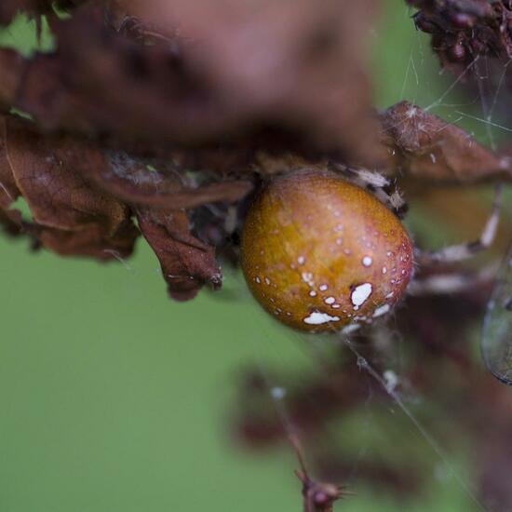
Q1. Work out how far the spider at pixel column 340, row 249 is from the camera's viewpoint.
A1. Roughly 9.9 centimetres from the viewpoint.

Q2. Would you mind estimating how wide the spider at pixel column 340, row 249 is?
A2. Looks like 1.1 centimetres.

